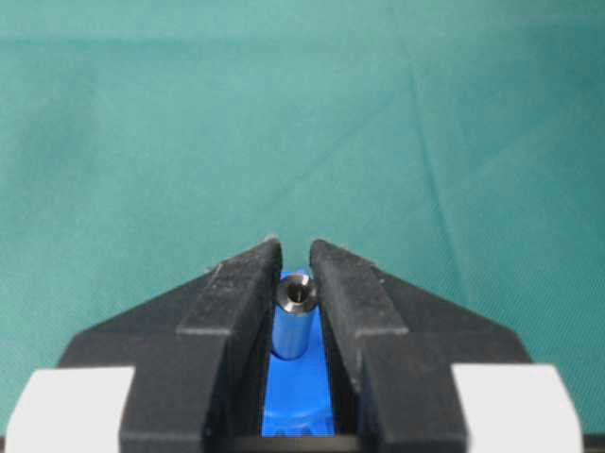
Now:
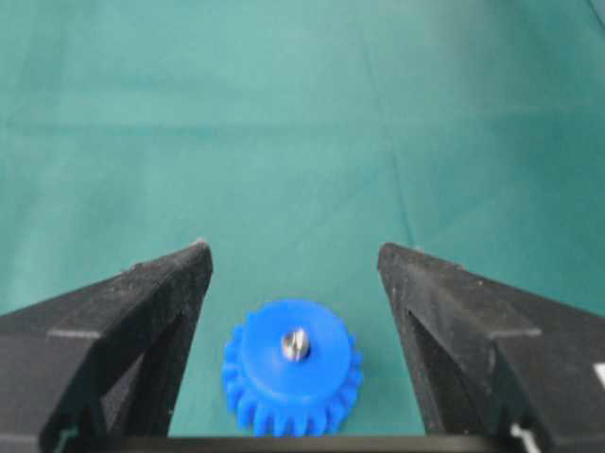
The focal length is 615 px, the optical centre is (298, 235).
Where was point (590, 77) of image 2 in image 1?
out of view
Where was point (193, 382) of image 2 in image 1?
hidden
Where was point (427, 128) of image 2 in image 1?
[452, 42]
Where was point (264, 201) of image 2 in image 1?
[249, 133]
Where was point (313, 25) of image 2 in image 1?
out of view
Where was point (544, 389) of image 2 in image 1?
on the gripper
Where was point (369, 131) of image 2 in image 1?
[380, 45]
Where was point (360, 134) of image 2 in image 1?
[369, 48]
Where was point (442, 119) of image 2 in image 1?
[470, 30]
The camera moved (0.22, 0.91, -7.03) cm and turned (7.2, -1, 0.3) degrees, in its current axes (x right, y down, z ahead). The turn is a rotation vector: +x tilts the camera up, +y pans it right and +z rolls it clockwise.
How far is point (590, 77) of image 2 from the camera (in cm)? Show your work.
Match in image 1: out of view, so can't triangulate
Estimated depth ~ 45.9 cm
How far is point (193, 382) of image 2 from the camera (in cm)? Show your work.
Match in image 1: hidden, so can't triangulate
Estimated depth ~ 30.0 cm
